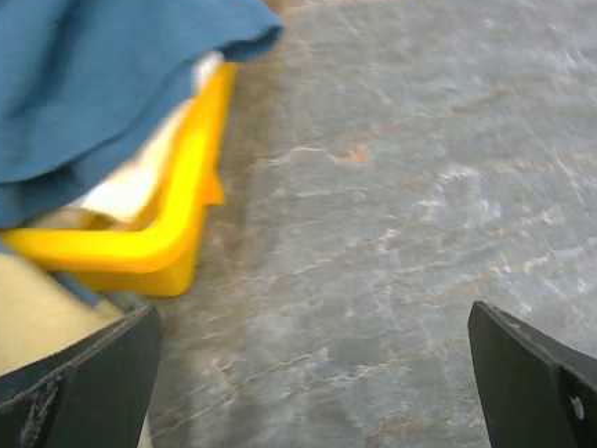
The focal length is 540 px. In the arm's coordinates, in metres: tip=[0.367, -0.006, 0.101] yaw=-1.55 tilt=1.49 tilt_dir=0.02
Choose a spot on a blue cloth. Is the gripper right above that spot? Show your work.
Blue cloth: pixel (33, 46)
Where the gripper would land: (324, 424)
Error right in the image ~ -0.106 m
Error up in the image ~ 0.110 m
Image right, in the arm's axes = (cos(yaw), sin(yaw)) = (cos(-1.55), sin(-1.55)) = (0.021, -1.000)
Image up, in the arm's axes = (-sin(yaw), cos(yaw)) = (1.000, 0.021)
Move = error right * image right + error up * image up = -0.106 * (0.021, -1.000) + 0.110 * (1.000, 0.021) = (0.108, 0.108) m
New position = tip + move = (0.367, -0.006) + (0.108, 0.108) = (0.475, 0.102) m
Length of the move = sqrt(0.108**2 + 0.108**2) = 0.153 m
Lined up (within 0.02 m)? 0.153 >= 0.02, so no
